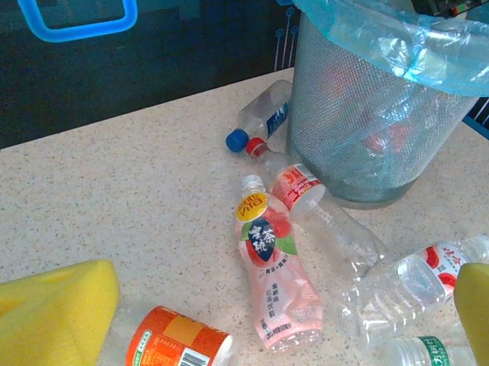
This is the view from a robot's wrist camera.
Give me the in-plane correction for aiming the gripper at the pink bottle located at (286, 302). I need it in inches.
right by 0.1 in and down by 7.9 in
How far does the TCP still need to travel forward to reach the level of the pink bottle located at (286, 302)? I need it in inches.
6.2 in
